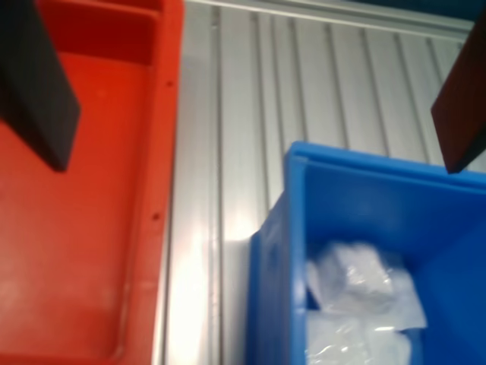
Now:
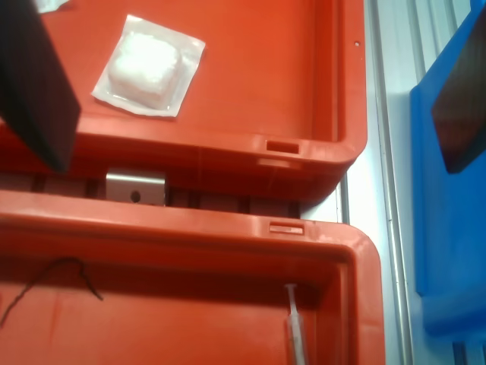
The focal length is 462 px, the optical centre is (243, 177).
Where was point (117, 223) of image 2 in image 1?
out of view
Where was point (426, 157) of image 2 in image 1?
[255, 334]
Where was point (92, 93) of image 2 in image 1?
out of view
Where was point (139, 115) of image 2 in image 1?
out of view
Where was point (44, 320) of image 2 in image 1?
out of view
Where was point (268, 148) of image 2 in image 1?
out of view
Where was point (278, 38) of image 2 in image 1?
[98, 172]
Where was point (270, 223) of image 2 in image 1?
out of view
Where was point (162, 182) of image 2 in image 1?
out of view
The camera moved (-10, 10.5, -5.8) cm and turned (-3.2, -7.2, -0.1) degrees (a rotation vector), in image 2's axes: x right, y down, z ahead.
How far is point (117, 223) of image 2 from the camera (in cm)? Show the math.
Match in image 1: out of view, so can't triangulate
Estimated depth ≈ 27.1 cm
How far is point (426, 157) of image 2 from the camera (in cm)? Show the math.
Match in image 1: (255, 334)
Lens distortion: small
Corrected for the turn = (255, 334) rotated by (3.2, 7.2, 0.1) degrees = (313, 307)
Disparity in y = 307 − 157 = 150 px
Pixels from centre = 307 − 177 = 130 px
Depth = (focal length × move down − pixels from centre × move ahead) ÷ disparity = (462 × 10.5 − 130 × (-5.8)) ÷ 150 = (4851 − (-754)) ÷ 150 = 5605 ÷ 150 = 37.4 cm
